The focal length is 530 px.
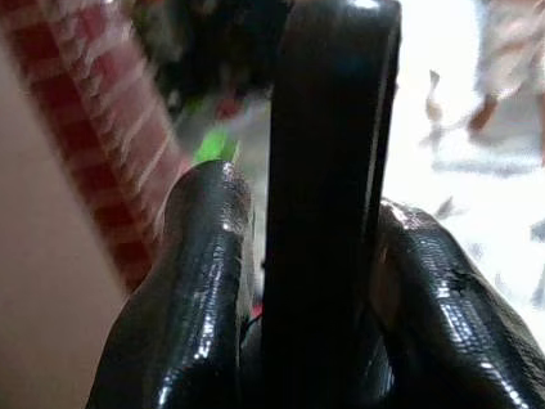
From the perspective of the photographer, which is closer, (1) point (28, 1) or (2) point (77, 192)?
(1) point (28, 1)

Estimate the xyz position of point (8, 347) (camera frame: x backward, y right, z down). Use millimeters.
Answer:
(-783, -391, 212)

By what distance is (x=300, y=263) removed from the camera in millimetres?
64

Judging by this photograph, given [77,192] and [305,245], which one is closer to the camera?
[305,245]

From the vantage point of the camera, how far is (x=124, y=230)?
0.60 m

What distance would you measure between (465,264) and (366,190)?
1.9 cm

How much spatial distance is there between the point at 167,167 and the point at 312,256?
2.053ft

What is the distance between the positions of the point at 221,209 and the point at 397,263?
0.03m

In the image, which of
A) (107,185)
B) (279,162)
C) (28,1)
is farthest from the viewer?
(107,185)

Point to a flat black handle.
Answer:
(330,169)

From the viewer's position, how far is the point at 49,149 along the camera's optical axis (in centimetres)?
56.0

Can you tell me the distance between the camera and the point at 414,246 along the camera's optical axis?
0.238 feet

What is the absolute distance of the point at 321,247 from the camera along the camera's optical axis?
6.3cm

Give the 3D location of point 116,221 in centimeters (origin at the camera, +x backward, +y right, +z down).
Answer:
(-59.3, -17.6, 1.9)

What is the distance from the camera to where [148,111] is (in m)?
0.65

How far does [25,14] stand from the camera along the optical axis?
47.5 centimetres

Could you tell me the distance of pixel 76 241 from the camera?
626mm
